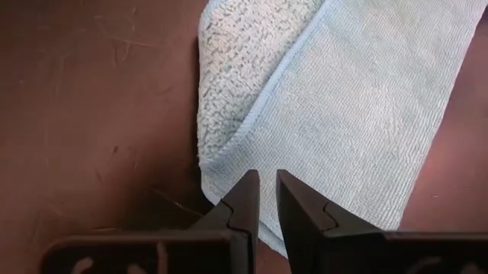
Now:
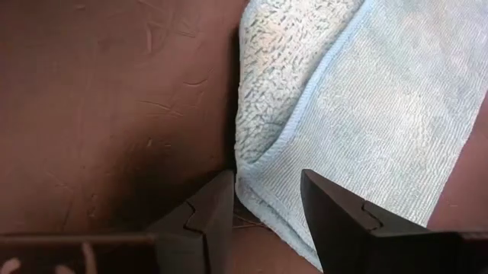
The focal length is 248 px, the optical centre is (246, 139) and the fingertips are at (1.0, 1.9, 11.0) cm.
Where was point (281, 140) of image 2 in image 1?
[240, 134]
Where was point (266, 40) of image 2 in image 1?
[221, 41]
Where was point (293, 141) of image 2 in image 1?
[253, 135]
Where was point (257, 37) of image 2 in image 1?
[212, 39]
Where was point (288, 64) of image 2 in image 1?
[247, 63]
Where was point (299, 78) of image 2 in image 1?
[260, 75]
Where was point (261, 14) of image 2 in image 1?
[215, 17]
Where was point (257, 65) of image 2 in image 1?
[213, 64]
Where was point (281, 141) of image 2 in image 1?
[239, 135]
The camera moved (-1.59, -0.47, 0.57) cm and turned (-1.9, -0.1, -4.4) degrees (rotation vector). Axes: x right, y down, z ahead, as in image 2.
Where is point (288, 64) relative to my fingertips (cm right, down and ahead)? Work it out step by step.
Same point in image 1: (247, 63)
Lens distortion: small
Without the rotation = (247, 63) rotated by (1.9, 0.1, 4.4) degrees = (254, 54)
Shift in x = 254 − 288 = -34 px
Pixels from centre = 254 − 246 = 8 px
Depth = (focal length × move right − pixels from centre × move ahead) / shift = (248 × (-1.59) − 8 × 0.57) / (-34) = (-394.32 − 4.56) / (-34) = -398.88 / (-34) = 11.7 cm
Right of the camera = (x − centre x) × depth / focal length = (288 − 246) × 11.7 / 248 = 2.0 cm
Down from the camera = (y − centre y) × depth / focal length = (64 − 139) × 11.7 / 248 = -3.5 cm
From the fingertips = (right, down, depth) − fingertips = (2.0, -3.5, 11.7) − (1.0, 1.9, 11.0) = (1.0, -5.4, 0.7) cm
Between the fingers? no
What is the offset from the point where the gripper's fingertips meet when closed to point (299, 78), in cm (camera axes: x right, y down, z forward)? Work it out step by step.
Same point in image 1: (260, 75)
Lens distortion: small
Without the rotation = (260, 75) rotated by (1.9, 0.1, 4.4) degrees = (266, 67)
Shift in x = 266 − 299 = -33 px
Pixels from centre = 266 − 246 = 20 px
Depth = (focal length × move right − pixels from centre × move ahead) / shift = (248 × (-1.59) − 20 × 0.57) / (-33) = (-394.32 − 11.4) / (-33) = -405.72 / (-33) = 12.3 cm
Right of the camera = (x − centre x) × depth / focal length = (299 − 246) × 12.3 / 248 = 2.6 cm
Down from the camera = (y − centre y) × depth / focal length = (78 − 139) × 12.3 / 248 = -3.0 cm
From the fingertips = (right, down, depth) − fingertips = (2.6, -3.0, 12.3) − (1.0, 1.9, 11.0) = (1.6, -4.9, 1.3) cm
Between the fingers? no
